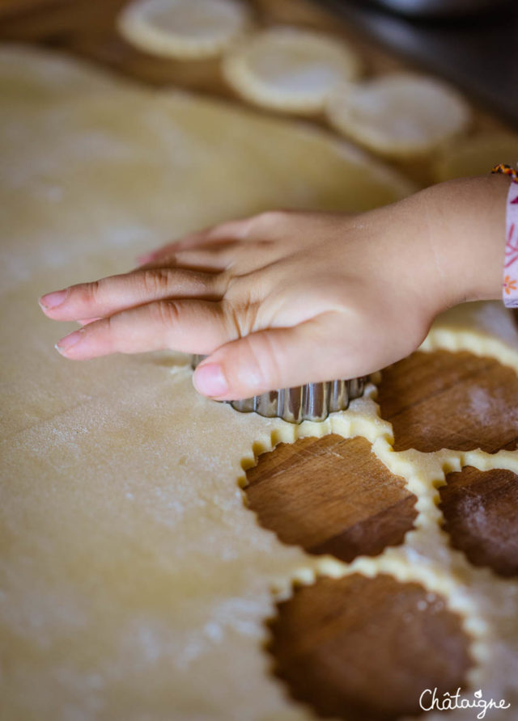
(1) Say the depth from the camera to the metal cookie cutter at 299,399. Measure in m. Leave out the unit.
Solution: 0.353
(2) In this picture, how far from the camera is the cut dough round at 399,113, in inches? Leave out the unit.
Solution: 19.8
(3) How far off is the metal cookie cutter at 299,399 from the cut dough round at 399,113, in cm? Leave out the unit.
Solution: 20.1
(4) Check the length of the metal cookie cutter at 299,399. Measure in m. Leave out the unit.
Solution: 0.054
